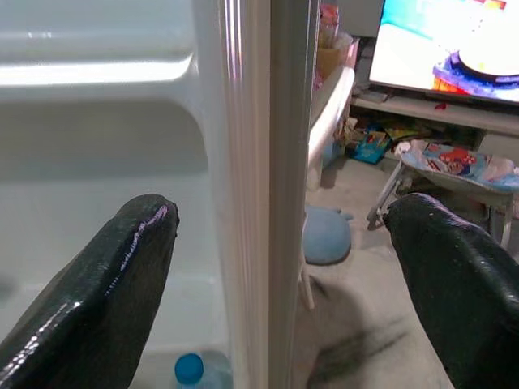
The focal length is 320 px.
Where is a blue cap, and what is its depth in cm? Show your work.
Pixel: (188, 366)
Opposite edges: (174, 369), (203, 369)
Apparent span = 203 - 174 = 29 px
True span ≈ 3.1 cm
Distance = focal length × true span / apparent span = 320 × 3.1 / 29 = 34.2 cm
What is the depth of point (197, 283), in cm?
28.5
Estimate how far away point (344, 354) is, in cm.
91.8
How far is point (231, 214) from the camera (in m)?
0.16
